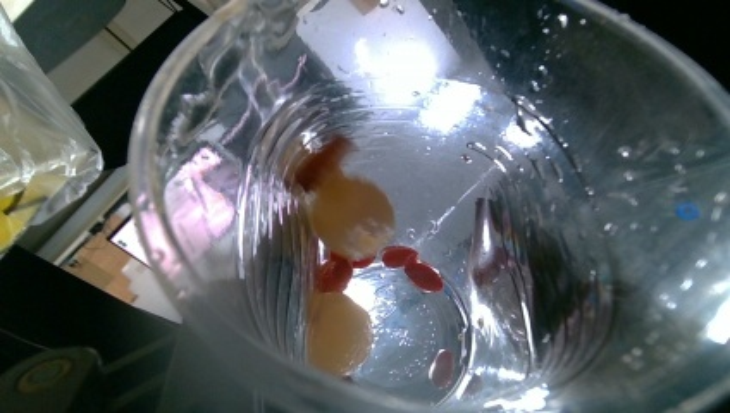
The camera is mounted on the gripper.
Find the distance between pixel (80, 100) and the camera. Answer in centimetres. Roughly is fine. Say it as you would aloud.
seventy-eight centimetres
Depth to pixel (111, 95), please. Answer in centimetres. Roughly is fine. Say it as you would aloud.
eighty centimetres
Determine the distance from pixel (80, 100) to pixel (111, 95). Answer in centimetres. Roughly is fine. Say it as you would aloud.
six centimetres
